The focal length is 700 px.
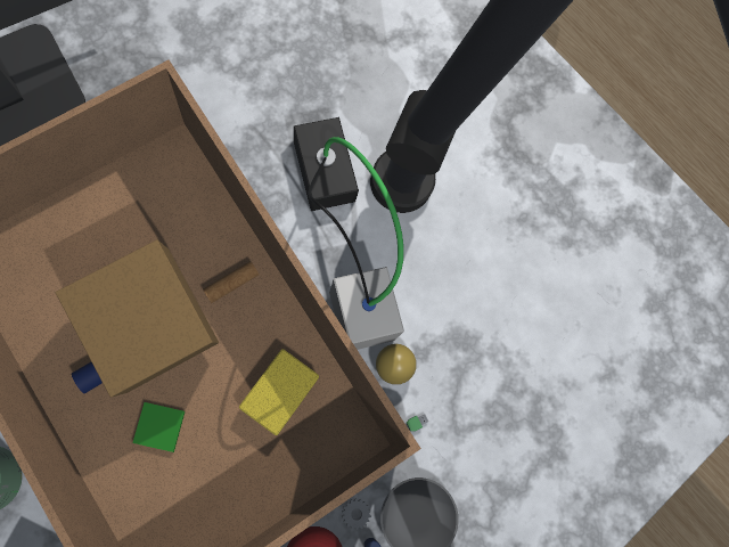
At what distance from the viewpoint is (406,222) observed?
3.567 feet

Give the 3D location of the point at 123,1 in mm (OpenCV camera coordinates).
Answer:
(-390, -439, 1121)

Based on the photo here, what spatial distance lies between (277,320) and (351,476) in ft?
0.82

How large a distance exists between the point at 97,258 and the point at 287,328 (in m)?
0.30

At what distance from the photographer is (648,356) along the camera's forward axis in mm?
1080

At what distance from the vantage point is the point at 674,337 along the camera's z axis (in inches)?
42.97

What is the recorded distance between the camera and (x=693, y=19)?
6.435ft

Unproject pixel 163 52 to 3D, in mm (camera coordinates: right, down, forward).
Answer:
(-321, -352, 1108)

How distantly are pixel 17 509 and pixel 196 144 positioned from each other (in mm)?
578

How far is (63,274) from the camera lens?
1.01 m

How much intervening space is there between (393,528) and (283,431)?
0.669 ft

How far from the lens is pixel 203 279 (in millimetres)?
1029

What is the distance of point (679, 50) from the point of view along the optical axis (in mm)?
1934

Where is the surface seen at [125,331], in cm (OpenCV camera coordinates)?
(-30.0, 7.2, 87.1)

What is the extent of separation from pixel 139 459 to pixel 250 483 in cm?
15.7

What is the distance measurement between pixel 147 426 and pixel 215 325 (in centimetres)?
16.9

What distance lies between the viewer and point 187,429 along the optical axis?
97.8 cm

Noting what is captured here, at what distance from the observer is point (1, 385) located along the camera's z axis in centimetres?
85.7
